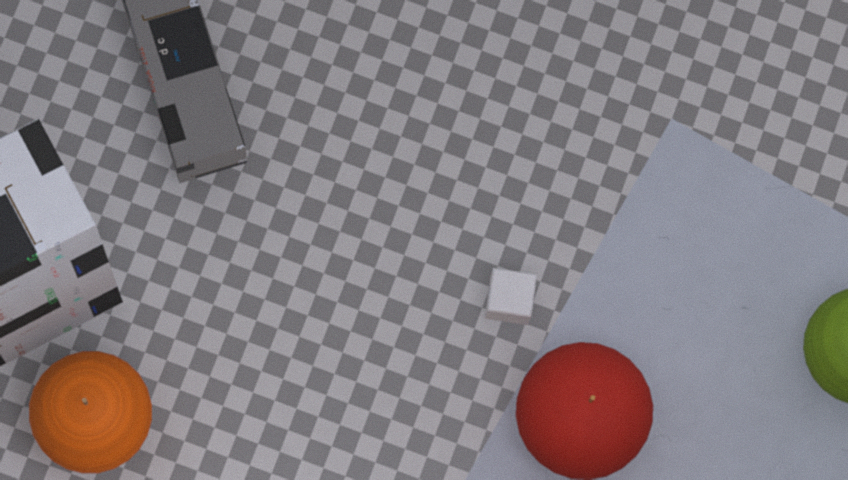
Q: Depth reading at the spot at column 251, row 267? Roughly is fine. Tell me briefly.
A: Close to 1.5 m.
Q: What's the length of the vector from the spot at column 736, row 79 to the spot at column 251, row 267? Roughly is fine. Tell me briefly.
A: ~0.3 m
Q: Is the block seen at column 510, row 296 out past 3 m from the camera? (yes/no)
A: No.
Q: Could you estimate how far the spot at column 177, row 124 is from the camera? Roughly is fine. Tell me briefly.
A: I'd say 1.5 m.
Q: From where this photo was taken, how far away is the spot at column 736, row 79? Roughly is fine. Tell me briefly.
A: Maybe 1.6 m.
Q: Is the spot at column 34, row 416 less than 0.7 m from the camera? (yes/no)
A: No.
